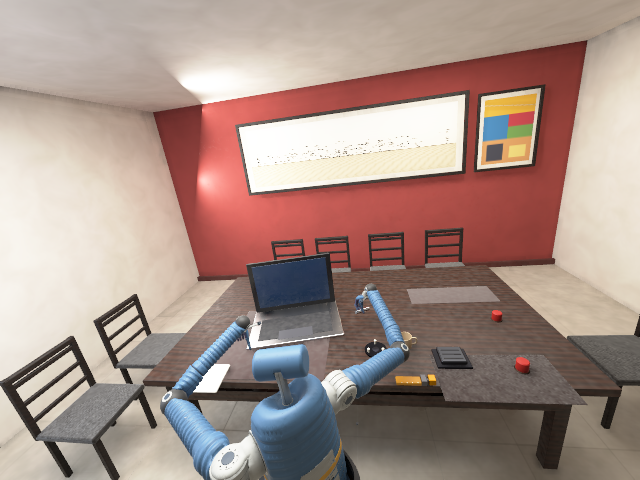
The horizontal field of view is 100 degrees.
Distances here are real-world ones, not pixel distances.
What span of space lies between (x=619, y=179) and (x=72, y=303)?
6270mm

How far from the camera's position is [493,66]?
3520 mm

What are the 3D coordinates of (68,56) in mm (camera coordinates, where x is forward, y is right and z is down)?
(2059, -1938, -1414)

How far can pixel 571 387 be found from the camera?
140.7cm

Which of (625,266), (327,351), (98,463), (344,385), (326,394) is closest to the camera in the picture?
(326,394)

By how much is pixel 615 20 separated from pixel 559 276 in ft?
9.855

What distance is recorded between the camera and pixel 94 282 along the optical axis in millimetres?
3190

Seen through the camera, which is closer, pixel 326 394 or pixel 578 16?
pixel 326 394

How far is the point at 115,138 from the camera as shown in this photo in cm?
360.1

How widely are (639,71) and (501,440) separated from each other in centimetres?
381.6

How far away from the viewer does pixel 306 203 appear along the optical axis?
14.610ft

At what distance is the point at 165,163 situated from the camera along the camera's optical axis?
14.764 ft

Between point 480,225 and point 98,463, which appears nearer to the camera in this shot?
point 98,463

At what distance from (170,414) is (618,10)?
4.703m

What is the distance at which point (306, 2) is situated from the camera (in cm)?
172.7

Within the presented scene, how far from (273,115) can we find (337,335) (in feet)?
11.294

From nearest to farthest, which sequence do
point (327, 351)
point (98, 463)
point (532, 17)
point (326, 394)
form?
1. point (326, 394)
2. point (327, 351)
3. point (98, 463)
4. point (532, 17)

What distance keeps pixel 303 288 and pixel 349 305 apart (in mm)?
440

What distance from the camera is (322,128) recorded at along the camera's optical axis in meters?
3.935

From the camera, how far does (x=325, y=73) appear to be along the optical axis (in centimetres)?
334.9

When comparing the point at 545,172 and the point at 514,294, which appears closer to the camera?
the point at 514,294

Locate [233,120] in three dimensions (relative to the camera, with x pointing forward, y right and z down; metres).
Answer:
(4.176, -1.352, -1.868)

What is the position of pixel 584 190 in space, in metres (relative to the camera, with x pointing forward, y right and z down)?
(3.512, 3.476, -0.651)
